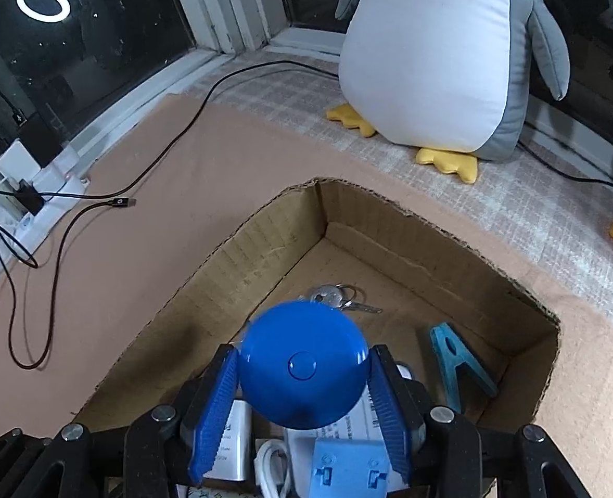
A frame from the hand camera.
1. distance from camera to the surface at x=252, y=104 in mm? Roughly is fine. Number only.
355
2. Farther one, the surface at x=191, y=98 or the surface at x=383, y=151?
surface at x=191, y=98
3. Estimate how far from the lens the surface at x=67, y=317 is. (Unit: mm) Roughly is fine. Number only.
239
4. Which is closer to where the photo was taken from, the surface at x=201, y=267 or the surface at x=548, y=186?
surface at x=201, y=267
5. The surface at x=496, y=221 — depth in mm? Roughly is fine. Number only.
224
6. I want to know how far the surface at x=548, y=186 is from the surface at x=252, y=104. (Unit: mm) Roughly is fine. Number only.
333
